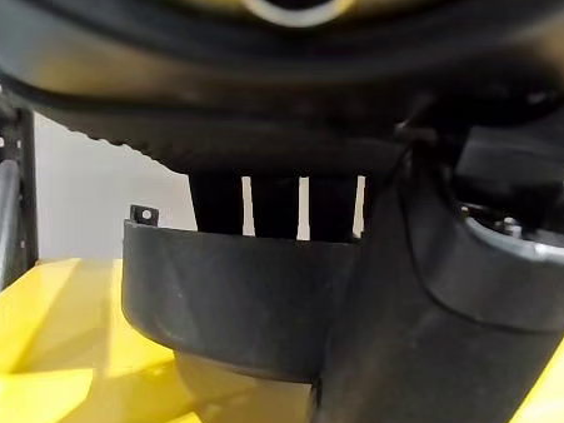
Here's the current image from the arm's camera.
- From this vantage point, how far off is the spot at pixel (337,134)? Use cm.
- 6.6 cm from the camera.
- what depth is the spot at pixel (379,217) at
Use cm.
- Roughly 6.5 cm from the viewpoint.
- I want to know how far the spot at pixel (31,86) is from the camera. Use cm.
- I'd say 6.5 cm.
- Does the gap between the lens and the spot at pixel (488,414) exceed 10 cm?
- No.
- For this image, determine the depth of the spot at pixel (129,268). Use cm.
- That's 10.7 cm.
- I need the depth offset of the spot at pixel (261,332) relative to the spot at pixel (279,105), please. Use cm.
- 2.3 cm.
